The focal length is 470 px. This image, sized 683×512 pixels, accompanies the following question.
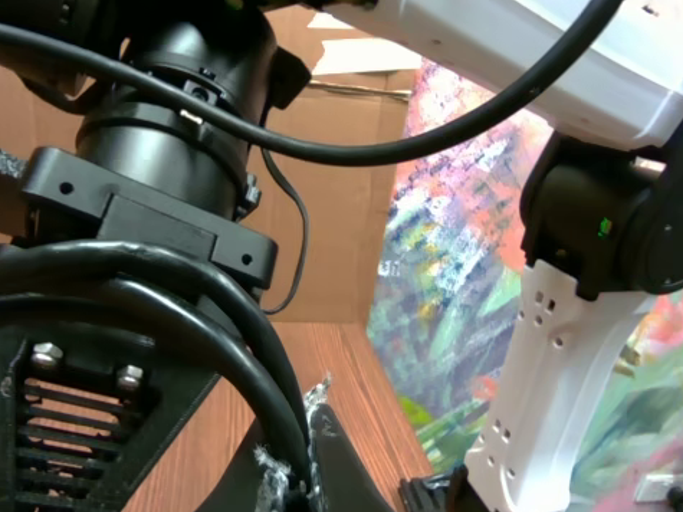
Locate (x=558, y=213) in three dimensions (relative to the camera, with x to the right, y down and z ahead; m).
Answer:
(0.128, -0.025, 0.287)

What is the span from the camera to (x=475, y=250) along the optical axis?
37.27 inches

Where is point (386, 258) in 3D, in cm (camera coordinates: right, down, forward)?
(8.4, 0.4, 91.6)

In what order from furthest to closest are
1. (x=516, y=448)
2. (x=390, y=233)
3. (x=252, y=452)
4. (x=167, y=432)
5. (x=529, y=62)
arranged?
(x=390, y=233) → (x=516, y=448) → (x=529, y=62) → (x=167, y=432) → (x=252, y=452)

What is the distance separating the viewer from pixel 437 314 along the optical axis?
3.243 feet

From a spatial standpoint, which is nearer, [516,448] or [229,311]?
[229,311]

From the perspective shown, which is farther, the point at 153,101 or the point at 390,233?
the point at 390,233

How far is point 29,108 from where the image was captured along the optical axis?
67.0 cm

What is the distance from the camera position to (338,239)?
863mm

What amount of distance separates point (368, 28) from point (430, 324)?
84.6cm

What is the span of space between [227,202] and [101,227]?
0.06 meters

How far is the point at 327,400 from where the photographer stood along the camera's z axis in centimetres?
70.6

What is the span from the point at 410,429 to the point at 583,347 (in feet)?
1.42

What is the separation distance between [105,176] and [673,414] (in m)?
1.50

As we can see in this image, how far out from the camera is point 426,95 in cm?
80.9

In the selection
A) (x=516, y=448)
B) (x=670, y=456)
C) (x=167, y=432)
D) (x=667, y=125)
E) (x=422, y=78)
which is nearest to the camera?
(x=167, y=432)

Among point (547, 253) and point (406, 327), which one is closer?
point (547, 253)

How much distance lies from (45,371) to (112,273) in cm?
5.2

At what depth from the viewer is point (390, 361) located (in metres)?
1.01

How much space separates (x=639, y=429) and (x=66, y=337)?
1.46 meters

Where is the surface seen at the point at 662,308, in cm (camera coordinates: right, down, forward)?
(71.0, 11.7, 108.6)

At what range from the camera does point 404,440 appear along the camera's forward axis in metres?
0.65

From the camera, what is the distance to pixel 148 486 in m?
0.51
